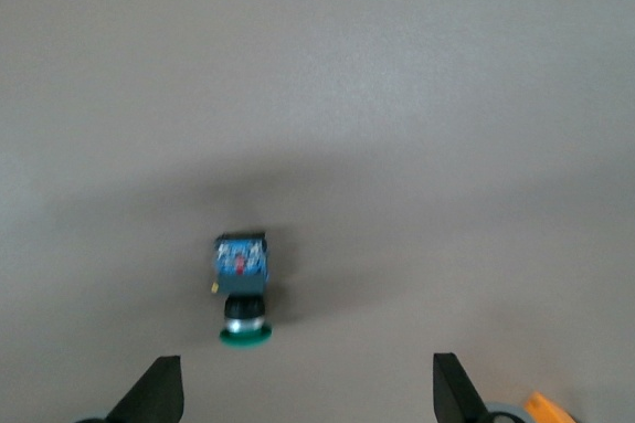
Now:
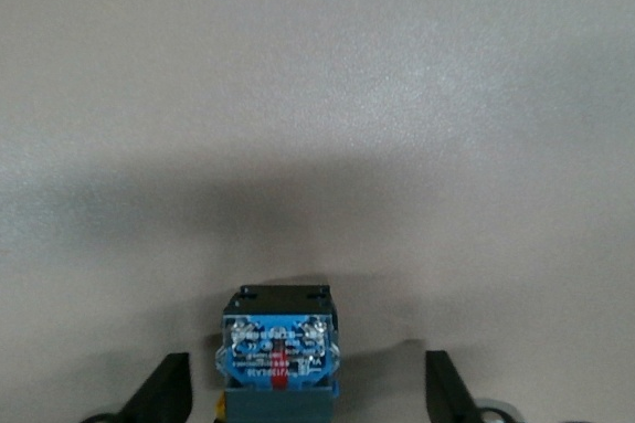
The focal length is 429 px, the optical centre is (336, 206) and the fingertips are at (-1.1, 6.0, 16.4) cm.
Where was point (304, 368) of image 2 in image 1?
[249, 265]
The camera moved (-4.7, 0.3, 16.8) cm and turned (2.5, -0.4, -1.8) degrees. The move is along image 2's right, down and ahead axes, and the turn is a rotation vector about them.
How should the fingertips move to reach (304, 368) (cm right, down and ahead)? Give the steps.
In image 1: (249, 265)
Lens distortion: small
Corrected for the turn = (249, 265) rotated by (-2.5, 0.4, 1.8) degrees = (249, 281)
Parallax in y = 281 - 368 = -87 px
Pixels from centre = 281 - 206 = 75 px
Depth = (focal length * move down - pixels from centre * move ahead) / parallax = (429 * 0.3 - 75 * 16.8) / (-87) = (128.7 - 1260) / (-87) = -1131.3 / (-87) = 13.0 cm
Right of the camera = (x - centre x) * depth / focal length = (304 - 336) * 13.0 / 429 = -1.0 cm
Down from the camera = (y - centre y) * depth / focal length = (368 - 206) * 13.0 / 429 = 4.9 cm
From the fingertips = (right, down, depth) - fingertips = (-1.0, 4.9, 13.0) - (-1.1, 6.0, 16.4) = (0.1, -1.1, -3.4) cm
Between the fingers? maybe
